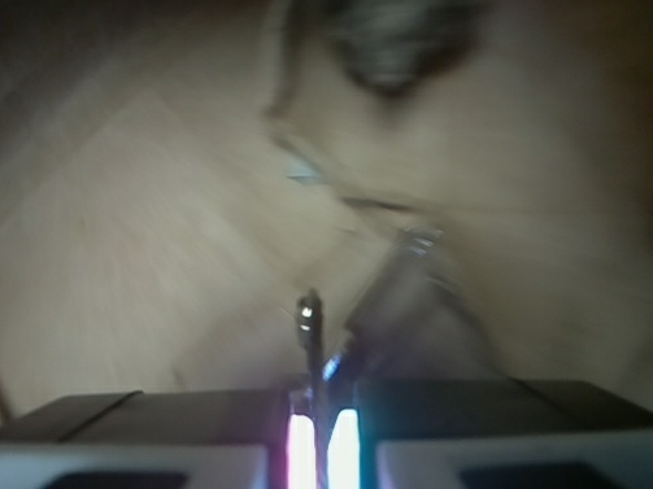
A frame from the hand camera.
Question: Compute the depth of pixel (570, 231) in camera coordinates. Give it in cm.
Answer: 11 centimeters.

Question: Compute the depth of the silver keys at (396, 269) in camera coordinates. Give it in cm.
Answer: 11 centimeters.

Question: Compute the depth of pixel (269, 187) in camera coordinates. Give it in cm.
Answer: 11 centimeters.

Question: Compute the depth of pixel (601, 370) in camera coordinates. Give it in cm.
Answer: 11 centimeters.

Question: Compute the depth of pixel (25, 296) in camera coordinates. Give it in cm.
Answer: 10 centimeters.

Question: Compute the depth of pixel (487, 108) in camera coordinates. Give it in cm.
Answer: 12 centimeters.

